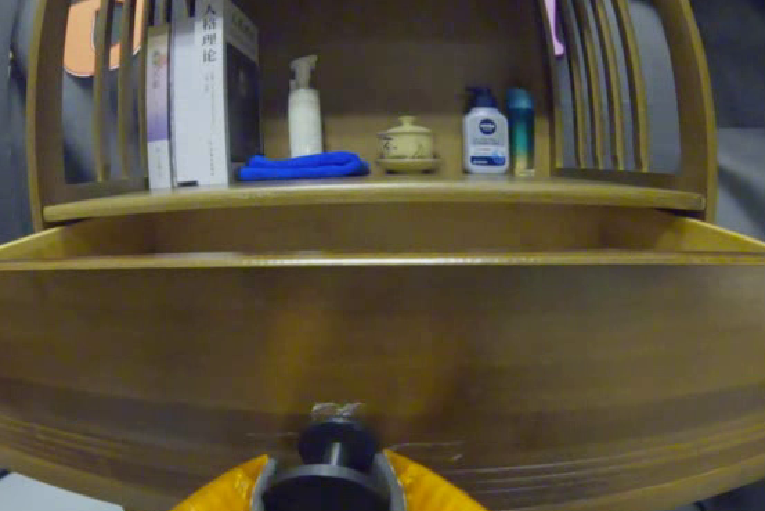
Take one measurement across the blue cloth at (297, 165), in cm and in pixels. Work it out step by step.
Physical size: about 14.0 cm
Opposite edges: (240, 169), (365, 162)
Apparent size = sqrt((365 - 240)^2 + (169 - 162)^2) = 125 px
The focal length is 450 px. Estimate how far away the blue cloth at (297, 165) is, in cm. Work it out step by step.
Distance from the camera = focal length * physical size / apparent size = 450 * 14.0 / 125 = 50.4 cm
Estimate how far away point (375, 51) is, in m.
0.56
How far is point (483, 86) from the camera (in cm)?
55.5
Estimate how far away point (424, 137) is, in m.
0.52
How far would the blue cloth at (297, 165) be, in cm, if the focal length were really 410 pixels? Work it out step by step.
Distance from the camera = focal length * physical size / apparent size = 410 * 14.0 / 125 = 45.9 cm
